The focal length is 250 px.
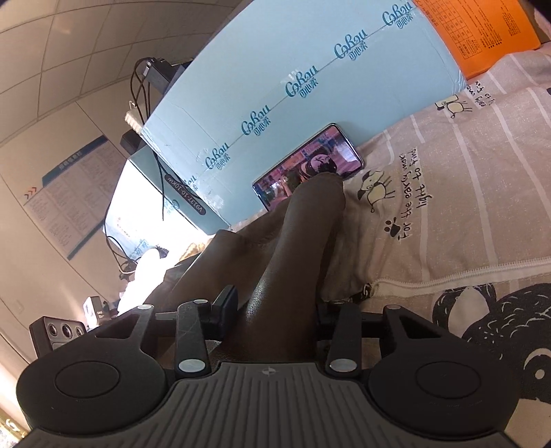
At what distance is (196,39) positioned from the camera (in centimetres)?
315.6

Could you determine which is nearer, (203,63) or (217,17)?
(203,63)

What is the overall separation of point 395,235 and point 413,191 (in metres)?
0.047

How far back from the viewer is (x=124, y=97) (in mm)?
2602

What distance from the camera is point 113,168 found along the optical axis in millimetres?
2271

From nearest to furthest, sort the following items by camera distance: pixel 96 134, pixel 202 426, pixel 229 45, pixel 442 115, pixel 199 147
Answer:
pixel 202 426
pixel 442 115
pixel 229 45
pixel 199 147
pixel 96 134

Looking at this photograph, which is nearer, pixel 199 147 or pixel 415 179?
pixel 415 179

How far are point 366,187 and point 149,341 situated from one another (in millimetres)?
229

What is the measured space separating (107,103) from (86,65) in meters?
0.668

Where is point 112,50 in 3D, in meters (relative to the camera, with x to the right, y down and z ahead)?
(-1.675, -1.942, 1.892)

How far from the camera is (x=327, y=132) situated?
1.086 ft

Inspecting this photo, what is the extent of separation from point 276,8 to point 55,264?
230.1 centimetres

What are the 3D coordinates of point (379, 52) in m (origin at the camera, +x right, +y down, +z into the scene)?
(0.149, -0.234, 0.257)

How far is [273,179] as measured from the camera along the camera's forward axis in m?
0.388

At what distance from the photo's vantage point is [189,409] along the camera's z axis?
0.042 meters

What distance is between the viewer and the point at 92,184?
205.4cm

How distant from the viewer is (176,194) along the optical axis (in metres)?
0.513

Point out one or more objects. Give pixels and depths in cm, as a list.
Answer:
- wall poster [68, 193]: 185.4 cm
